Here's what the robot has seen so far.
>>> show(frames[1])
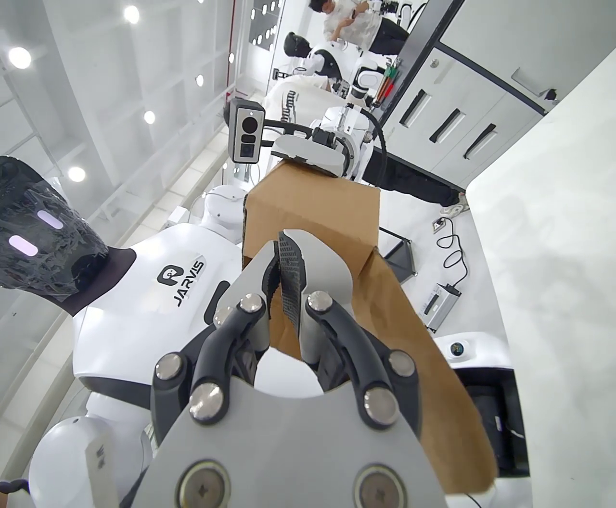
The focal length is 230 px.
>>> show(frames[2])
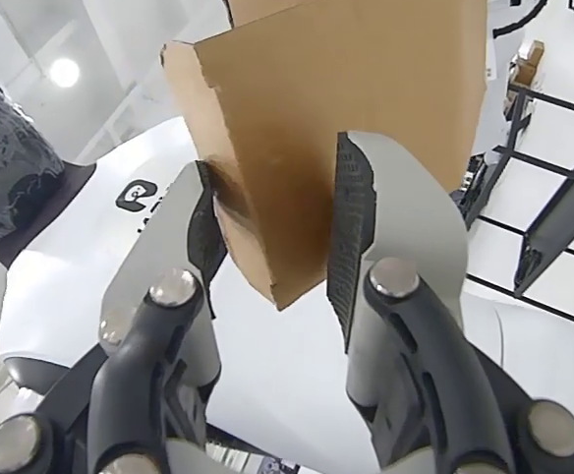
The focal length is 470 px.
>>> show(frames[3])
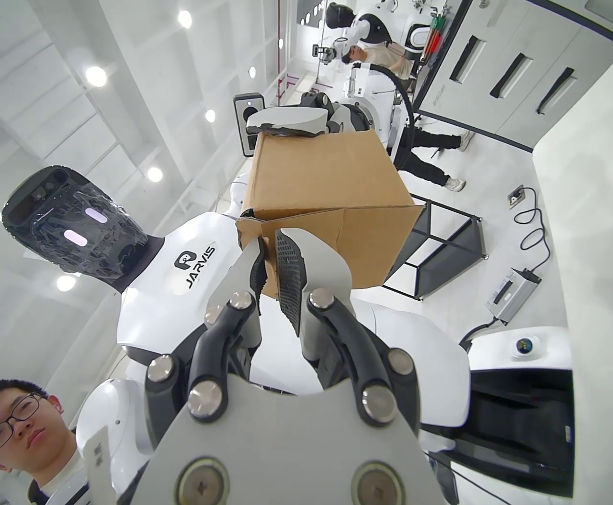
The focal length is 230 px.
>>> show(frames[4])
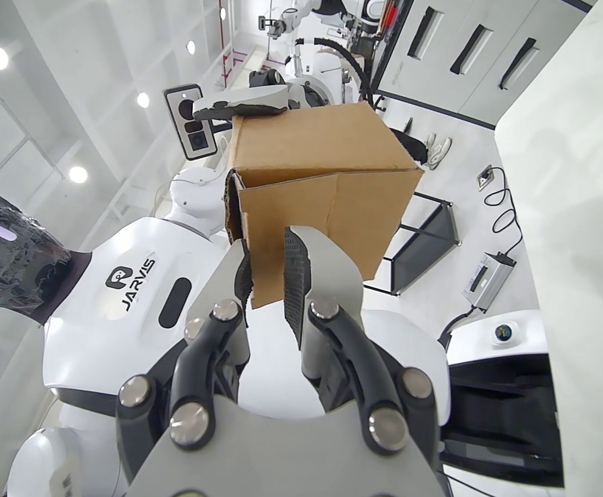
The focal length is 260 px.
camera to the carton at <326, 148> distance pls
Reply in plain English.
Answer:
Measured from the camera, the carton at <326, 148> is 13 centimetres away.
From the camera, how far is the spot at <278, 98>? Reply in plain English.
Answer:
Judging by eye, the spot at <278, 98> is 15 centimetres from the camera.
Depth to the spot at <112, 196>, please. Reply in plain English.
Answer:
The spot at <112, 196> has a depth from the camera of 421 centimetres.
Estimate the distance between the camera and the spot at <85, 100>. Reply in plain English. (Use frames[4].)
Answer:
In camera coordinates, the spot at <85, 100> has a depth of 363 centimetres.
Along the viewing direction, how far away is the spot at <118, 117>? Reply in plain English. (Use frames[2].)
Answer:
Judging by eye, the spot at <118, 117> is 481 centimetres from the camera.
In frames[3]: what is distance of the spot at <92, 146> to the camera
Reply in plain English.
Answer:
The estimated depth of the spot at <92, 146> from the camera is 331 centimetres.
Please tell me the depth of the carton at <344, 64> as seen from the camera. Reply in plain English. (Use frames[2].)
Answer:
The range from the camera to the carton at <344, 64> is 12 centimetres.
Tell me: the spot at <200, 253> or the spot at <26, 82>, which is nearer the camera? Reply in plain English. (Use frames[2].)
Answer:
Comparing how far the spot at <200, 253> and the spot at <26, 82> are from the camera, the nearer is the spot at <200, 253>.
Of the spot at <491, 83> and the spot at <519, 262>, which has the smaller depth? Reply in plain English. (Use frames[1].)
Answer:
Weighing the spot at <491, 83> against the spot at <519, 262> for camera distance, the nearer is the spot at <519, 262>.
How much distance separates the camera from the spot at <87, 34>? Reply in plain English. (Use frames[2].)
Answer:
The spot at <87, 34> sits 449 centimetres from the camera.
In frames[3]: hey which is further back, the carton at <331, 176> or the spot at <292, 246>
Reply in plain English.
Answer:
Between the carton at <331, 176> and the spot at <292, 246>, the more distant from the lens is the carton at <331, 176>.
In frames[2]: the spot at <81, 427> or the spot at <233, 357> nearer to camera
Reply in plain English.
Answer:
Out of the spot at <81, 427> and the spot at <233, 357>, closest to the camera is the spot at <81, 427>.
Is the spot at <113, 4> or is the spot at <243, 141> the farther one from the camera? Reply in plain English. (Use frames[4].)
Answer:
Depth comparison of the spot at <113, 4> and the spot at <243, 141>: the farther is the spot at <113, 4>.
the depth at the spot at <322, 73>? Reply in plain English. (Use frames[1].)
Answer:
The spot at <322, 73> is at a depth of 204 centimetres.
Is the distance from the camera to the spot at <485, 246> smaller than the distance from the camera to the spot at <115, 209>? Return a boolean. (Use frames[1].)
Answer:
True
